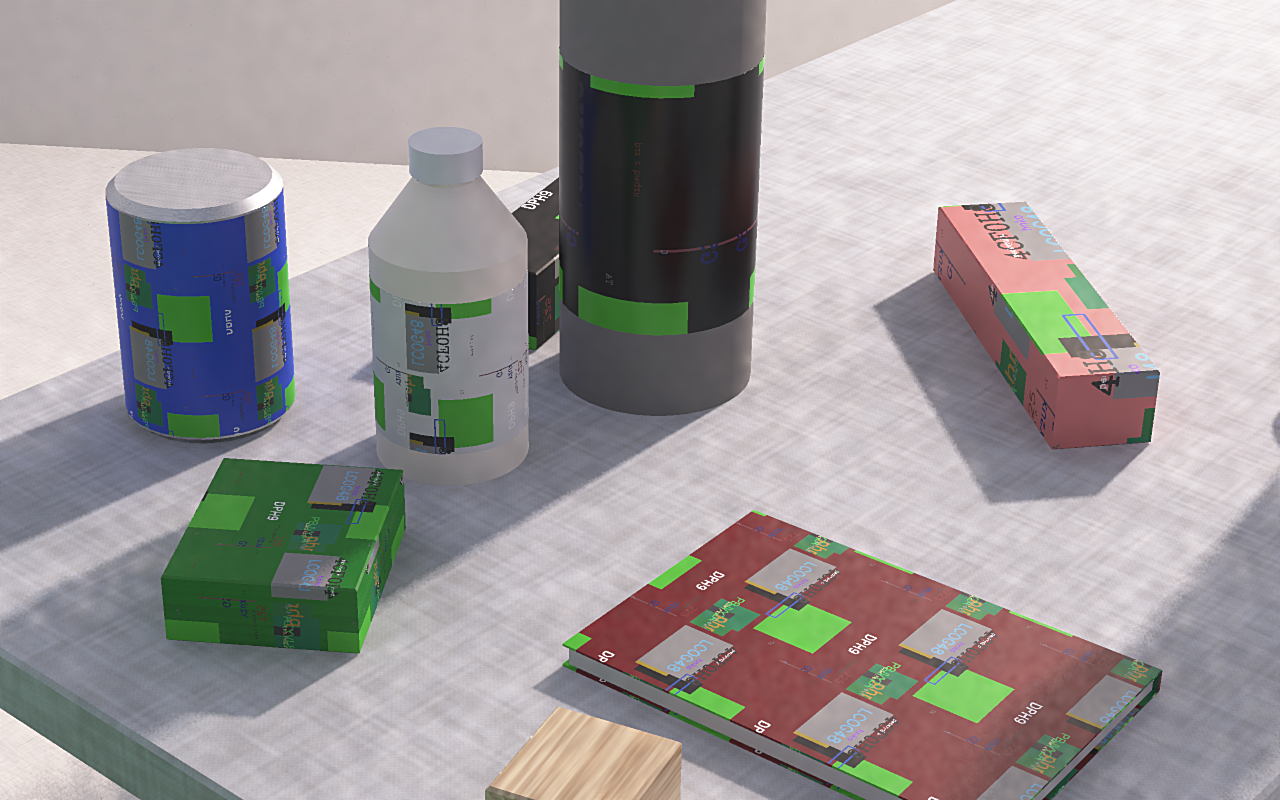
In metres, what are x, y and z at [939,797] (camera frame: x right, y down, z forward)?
(0.101, 0.134, 0.802)

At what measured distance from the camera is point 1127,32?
1.516 metres

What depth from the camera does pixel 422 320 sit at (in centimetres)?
96.4

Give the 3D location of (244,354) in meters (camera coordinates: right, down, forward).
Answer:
(-0.168, -0.019, 1.011)

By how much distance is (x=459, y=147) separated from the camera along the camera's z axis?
95.5 cm

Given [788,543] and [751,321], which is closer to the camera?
[788,543]

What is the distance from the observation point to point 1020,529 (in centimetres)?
97.6

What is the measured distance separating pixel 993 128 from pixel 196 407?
550 mm

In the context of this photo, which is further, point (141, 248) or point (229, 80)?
point (229, 80)

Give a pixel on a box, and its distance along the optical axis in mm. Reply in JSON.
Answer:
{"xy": [285, 556], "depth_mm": 894}

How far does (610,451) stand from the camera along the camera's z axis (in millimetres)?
1027

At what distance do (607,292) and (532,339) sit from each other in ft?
0.276

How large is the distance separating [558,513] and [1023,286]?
259mm

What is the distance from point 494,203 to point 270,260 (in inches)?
4.12

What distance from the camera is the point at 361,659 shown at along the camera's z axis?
886mm

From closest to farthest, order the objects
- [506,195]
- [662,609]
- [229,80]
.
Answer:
[662,609] < [506,195] < [229,80]

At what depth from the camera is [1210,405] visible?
107.3 cm

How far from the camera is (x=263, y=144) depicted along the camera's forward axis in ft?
10.996
